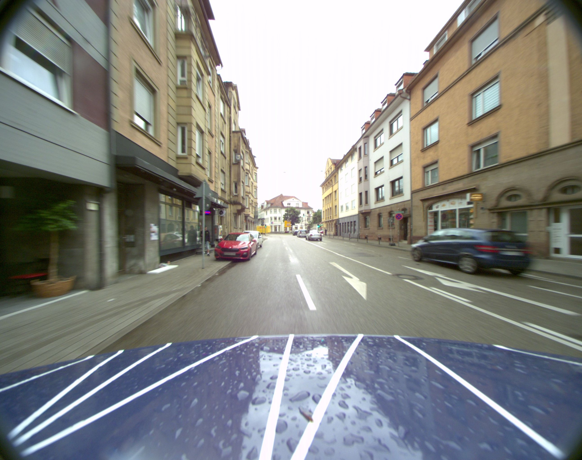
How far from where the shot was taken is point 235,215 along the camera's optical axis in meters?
22.8

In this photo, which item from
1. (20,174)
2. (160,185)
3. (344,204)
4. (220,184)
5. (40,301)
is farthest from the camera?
(344,204)

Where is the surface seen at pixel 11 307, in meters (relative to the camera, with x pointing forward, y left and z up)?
(4.45, 6.12, -1.63)

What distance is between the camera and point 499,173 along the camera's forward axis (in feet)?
36.7

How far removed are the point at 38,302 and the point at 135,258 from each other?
8.94 feet

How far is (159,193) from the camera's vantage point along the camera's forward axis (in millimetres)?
8129

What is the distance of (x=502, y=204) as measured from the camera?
1103cm

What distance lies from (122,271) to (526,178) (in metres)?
18.0

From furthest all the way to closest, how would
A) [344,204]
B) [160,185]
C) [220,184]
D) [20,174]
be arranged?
[344,204], [220,184], [160,185], [20,174]

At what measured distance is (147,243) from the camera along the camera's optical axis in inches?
289

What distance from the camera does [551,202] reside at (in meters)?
9.07

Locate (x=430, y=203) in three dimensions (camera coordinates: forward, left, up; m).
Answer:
(16.31, -11.04, 2.33)

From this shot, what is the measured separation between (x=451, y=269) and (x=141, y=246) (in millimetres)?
11943

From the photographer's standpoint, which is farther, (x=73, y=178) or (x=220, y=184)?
(x=220, y=184)

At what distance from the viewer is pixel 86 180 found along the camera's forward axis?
4.82 meters

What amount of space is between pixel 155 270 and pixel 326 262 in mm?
7286

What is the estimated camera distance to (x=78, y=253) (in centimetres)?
498

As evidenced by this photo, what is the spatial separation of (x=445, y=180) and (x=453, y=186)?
0.83 meters

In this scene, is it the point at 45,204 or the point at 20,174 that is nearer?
the point at 20,174

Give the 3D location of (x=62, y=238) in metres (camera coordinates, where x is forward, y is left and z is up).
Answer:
(4.96, 5.57, -0.15)

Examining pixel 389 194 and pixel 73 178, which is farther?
pixel 389 194

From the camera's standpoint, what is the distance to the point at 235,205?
67.4 ft

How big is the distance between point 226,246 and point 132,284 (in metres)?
4.31
